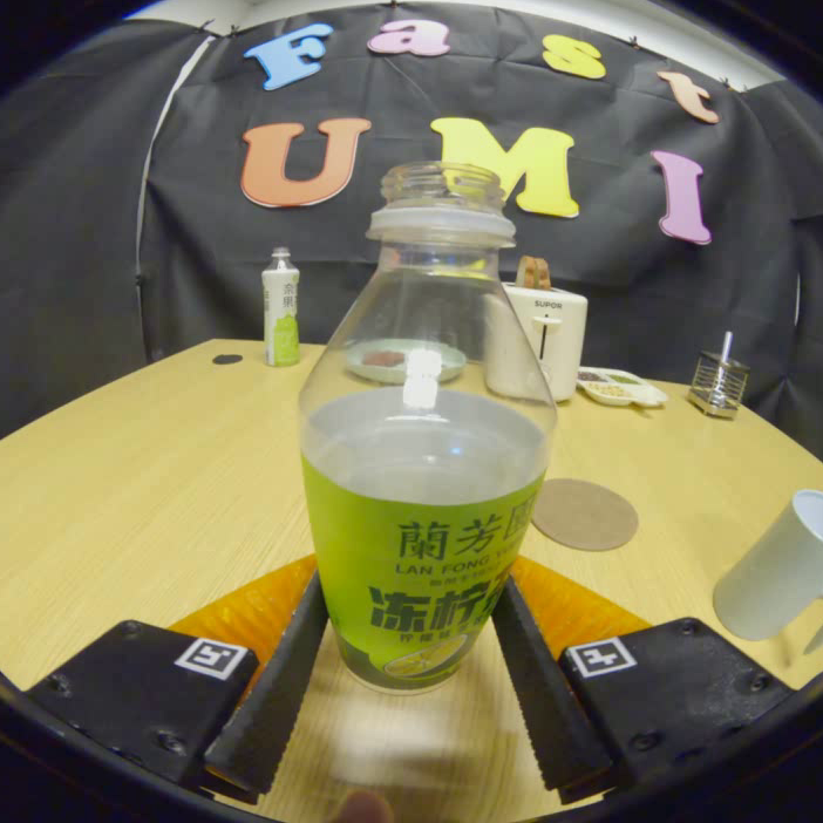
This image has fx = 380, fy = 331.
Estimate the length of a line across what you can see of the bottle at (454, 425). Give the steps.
Real span: about 5.7 cm
Edge pixels: (300, 430), (554, 423)
Span in the image = sqrt((554 - 300)^2 + (430 - 423)^2) = 254 px
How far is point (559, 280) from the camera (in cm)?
72.0
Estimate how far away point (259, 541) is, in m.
0.215
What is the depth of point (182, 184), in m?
0.598
